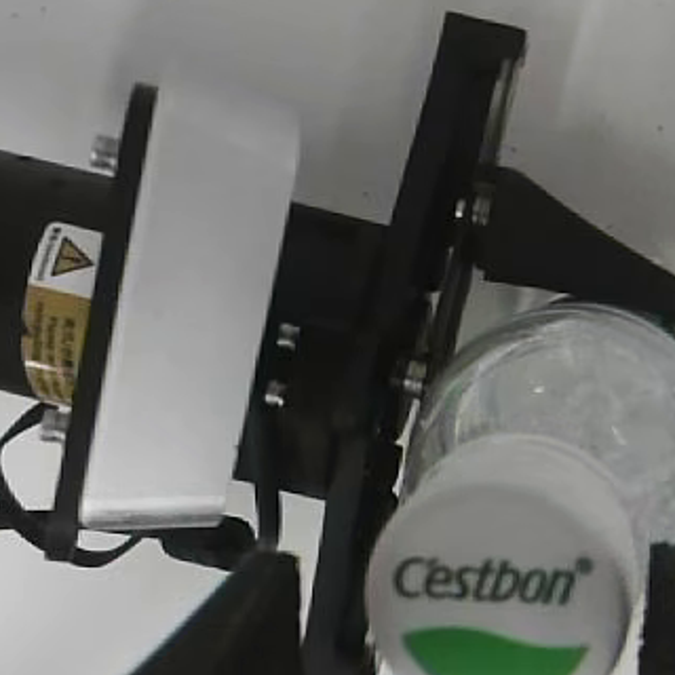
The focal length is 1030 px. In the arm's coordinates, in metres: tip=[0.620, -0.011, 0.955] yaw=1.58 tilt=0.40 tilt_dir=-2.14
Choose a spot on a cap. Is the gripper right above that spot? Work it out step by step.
Cap: at (500, 614)
Going straight down, the gripper lands at: (474, 623)
Gap right in the picture ≈ 0.004 m
Gap up in the picture ≈ 0.004 m
Picture right, in the arm's axes = (cos(yaw), sin(yaw)) = (cos(1.58), sin(1.58)) = (-0.009, 1.000)
Picture up, in the arm's axes = (-sin(yaw), cos(yaw)) = (-1.000, -0.009)
Move = gap right × picture right + gap up × picture up = 0.004 × (-0.009, 1.000) + 0.004 × (-1.000, -0.009) = (-0.004, 0.004) m
Goal = tip + move = (0.620, -0.011) + (-0.004, 0.004) = (0.616, -0.007) m
Length of the move = √((-0.004)² + 0.004²) = 0.006 m
Lined up (within 0.02 m)? 0.006 < 0.02, so yes
